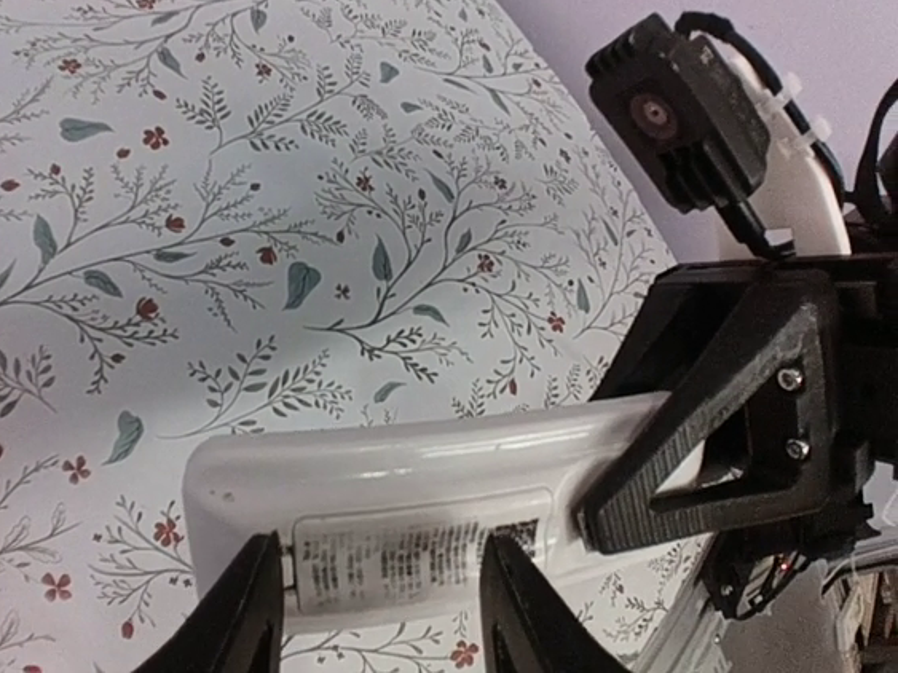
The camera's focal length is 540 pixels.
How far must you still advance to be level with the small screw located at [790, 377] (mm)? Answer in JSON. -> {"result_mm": 28}
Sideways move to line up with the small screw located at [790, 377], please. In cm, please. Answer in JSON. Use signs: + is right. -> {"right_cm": 10.2}
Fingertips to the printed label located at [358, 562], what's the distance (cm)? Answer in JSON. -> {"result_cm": 0.9}
